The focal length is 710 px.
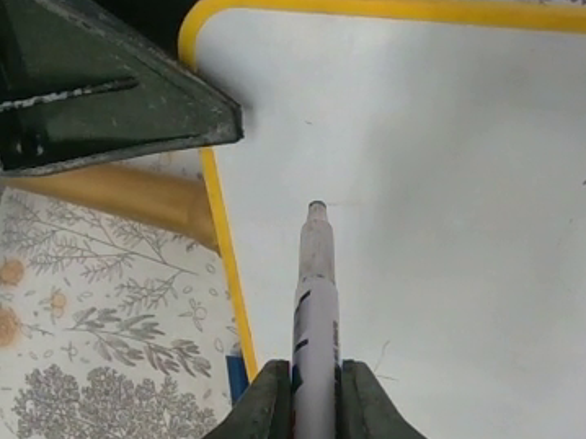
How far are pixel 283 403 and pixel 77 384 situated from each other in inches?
15.42

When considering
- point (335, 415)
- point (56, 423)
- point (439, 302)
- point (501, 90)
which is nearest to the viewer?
point (335, 415)

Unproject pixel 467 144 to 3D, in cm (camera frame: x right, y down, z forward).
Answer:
(5.7, -2.4, 23.3)

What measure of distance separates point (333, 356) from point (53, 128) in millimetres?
147

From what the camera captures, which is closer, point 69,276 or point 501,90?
point 501,90

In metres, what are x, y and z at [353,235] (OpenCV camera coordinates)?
(0.023, 0.007, 0.266)

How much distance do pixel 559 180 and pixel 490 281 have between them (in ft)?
0.156

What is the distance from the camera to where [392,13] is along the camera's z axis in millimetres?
217

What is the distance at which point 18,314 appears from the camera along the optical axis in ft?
1.625

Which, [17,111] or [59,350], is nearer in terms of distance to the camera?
[17,111]

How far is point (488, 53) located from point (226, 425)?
0.154 metres

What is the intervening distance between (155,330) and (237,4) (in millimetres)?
279

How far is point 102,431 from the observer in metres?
0.462

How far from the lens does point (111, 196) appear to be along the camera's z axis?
0.452 metres

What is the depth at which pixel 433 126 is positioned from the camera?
233 mm

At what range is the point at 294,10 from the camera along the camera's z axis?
226 mm

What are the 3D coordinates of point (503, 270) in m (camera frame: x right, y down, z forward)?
(0.077, 0.019, 0.253)

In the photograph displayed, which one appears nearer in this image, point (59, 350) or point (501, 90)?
point (501, 90)

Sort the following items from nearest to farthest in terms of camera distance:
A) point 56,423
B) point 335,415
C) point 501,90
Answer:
point 335,415 < point 501,90 < point 56,423

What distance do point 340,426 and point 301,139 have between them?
0.145 metres

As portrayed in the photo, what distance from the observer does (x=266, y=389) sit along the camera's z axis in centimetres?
12.0

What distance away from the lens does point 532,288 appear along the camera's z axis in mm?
254

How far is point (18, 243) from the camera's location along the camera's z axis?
0.503 metres
